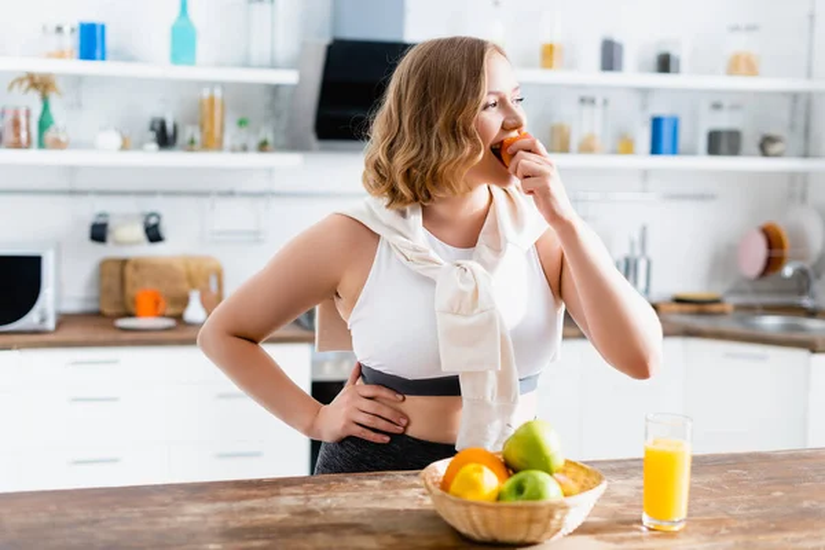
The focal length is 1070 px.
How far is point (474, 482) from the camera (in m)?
1.34
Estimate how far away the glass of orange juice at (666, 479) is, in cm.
144.6
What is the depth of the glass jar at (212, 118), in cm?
387.7
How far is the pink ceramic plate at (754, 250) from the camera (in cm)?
451.2
